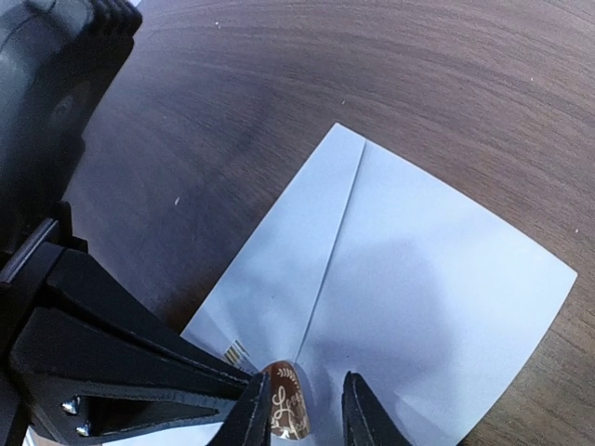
[request] Estimate the distance from the camera to the round brown seal at pixel x=284, y=404.
a: 0.153m
b: 0.245m
c: 0.096m
d: 0.392m
[reply] c
[request] Sideways and up-down adjustment to point the claw at the round brown seal at pixel x=284, y=404?
[reply] left by 0.008m, then down by 0.009m
